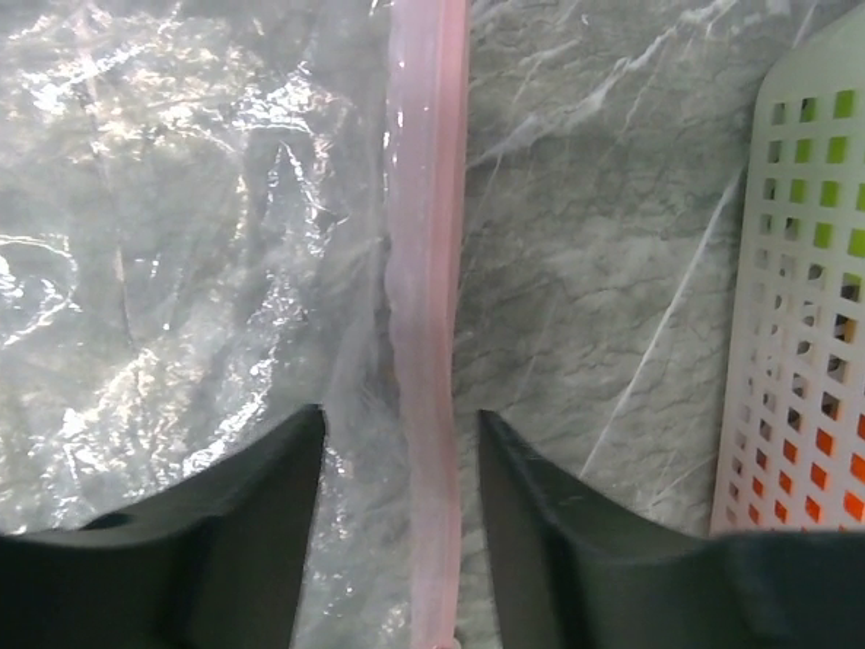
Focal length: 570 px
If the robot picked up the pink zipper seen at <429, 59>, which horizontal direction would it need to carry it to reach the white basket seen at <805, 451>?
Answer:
right
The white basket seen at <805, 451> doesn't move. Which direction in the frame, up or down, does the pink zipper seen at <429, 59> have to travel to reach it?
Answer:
down
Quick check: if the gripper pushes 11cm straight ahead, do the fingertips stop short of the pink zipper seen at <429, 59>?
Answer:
no
